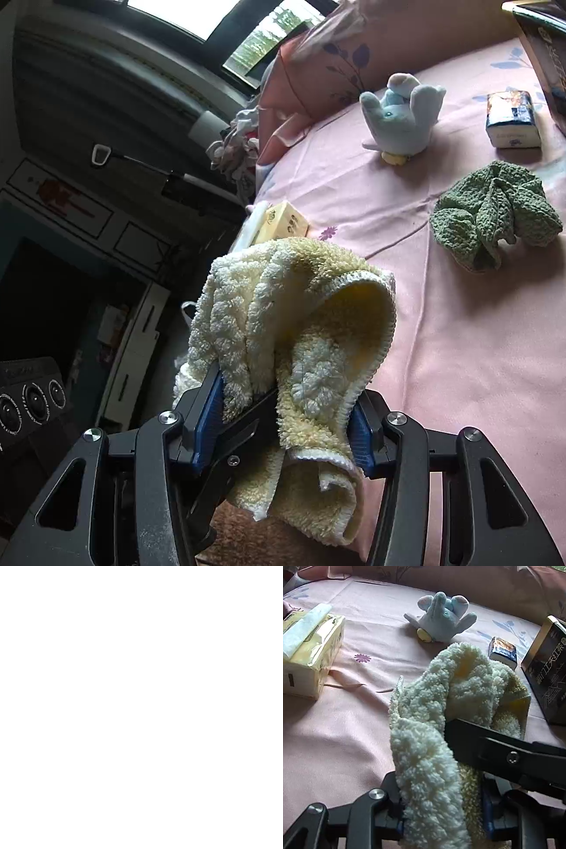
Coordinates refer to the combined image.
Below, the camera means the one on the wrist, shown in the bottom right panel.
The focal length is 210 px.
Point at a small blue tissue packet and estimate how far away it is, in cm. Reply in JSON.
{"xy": [502, 651], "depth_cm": 35.4}
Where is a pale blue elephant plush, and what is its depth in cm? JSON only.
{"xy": [443, 616], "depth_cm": 31.6}
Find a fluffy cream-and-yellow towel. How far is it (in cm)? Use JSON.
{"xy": [436, 752], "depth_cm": 7.8}
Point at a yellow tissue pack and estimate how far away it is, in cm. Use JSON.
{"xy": [299, 657], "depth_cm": 16.9}
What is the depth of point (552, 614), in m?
0.65
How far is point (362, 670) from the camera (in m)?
0.26
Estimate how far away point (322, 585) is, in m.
0.39
